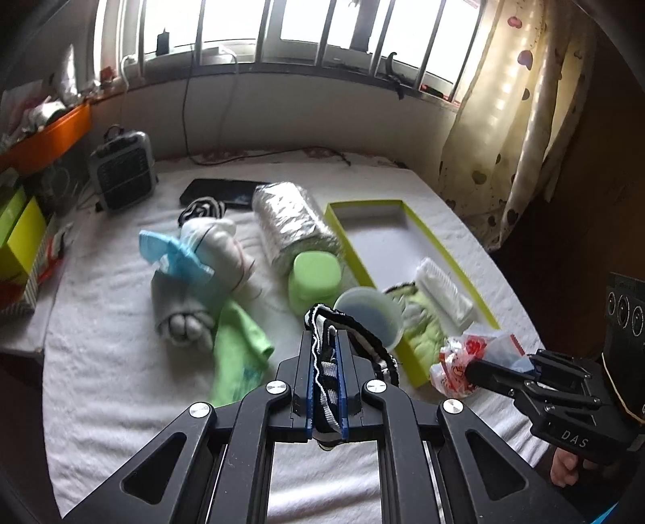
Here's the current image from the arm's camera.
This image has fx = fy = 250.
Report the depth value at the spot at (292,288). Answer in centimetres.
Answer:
Approx. 25.7 centimetres
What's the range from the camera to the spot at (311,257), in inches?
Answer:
Approx. 10.1 inches
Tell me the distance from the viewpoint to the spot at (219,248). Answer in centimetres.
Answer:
Approx. 24.2 centimetres
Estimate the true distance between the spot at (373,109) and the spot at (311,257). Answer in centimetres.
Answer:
Approx. 51.0 centimetres
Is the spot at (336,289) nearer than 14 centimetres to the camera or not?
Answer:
No
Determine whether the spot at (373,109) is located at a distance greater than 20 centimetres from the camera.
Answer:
Yes
